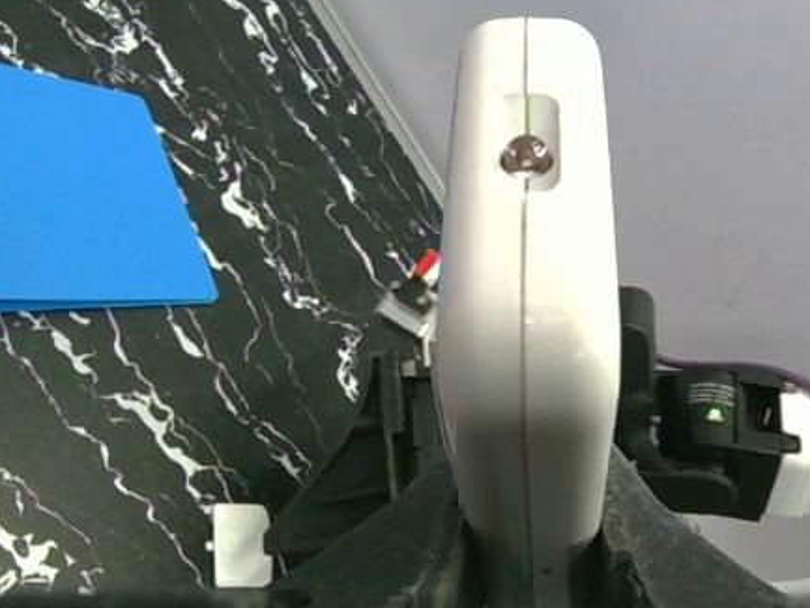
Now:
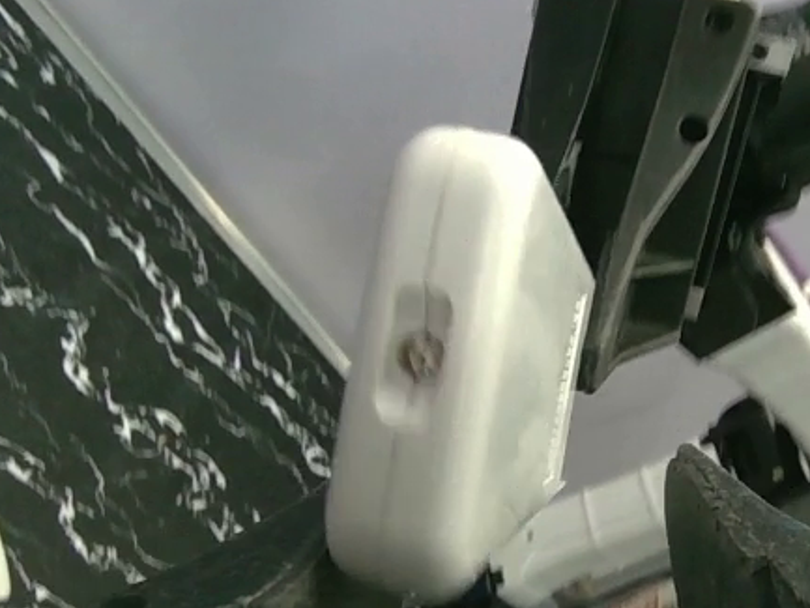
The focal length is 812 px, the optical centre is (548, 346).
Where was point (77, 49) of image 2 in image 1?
[376, 89]
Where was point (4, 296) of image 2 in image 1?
[296, 300]
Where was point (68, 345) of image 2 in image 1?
[343, 353]
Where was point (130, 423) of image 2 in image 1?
hidden
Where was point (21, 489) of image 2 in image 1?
[290, 483]
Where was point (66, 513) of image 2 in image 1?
hidden
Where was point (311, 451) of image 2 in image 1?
hidden
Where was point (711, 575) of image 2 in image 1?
on the gripper
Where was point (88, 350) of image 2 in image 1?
[359, 361]
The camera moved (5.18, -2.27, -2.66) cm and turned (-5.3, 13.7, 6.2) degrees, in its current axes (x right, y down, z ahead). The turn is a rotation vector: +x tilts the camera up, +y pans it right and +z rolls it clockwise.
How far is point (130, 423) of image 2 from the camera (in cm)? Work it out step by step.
Same point in image 1: hidden, so can't triangulate
Depth: about 59.2 cm
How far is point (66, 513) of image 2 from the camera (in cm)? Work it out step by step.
Same point in image 1: hidden, so can't triangulate
Depth: about 51.8 cm
